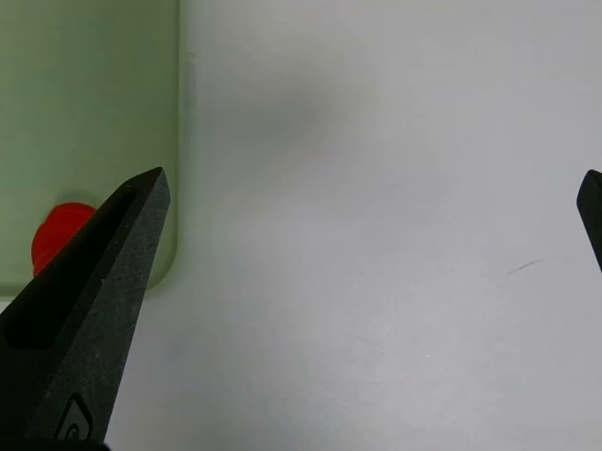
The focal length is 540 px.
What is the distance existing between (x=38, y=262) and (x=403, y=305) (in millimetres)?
202

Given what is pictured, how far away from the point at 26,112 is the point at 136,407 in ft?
0.59

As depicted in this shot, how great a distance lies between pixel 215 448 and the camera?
12.46 inches

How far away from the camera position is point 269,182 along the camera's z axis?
12.18 inches

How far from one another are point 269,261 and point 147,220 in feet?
0.67

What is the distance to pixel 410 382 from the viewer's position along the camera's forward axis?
31.3 cm

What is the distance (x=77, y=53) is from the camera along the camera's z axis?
0.30 meters

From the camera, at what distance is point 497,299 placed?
1.018 feet

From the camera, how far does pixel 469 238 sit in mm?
309

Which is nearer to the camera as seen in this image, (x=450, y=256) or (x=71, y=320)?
(x=71, y=320)

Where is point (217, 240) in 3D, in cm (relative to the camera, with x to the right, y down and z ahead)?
(-4.8, 0.9, 31.1)

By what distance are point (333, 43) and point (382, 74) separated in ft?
0.11

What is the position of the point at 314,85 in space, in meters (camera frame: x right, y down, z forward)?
(0.008, -0.081, 0.307)

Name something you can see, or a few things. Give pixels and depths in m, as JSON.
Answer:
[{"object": "white table", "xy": [412, 323], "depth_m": 0.312}]

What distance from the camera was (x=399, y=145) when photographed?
0.31m

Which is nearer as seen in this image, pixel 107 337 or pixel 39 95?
pixel 107 337

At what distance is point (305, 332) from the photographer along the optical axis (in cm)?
31.3
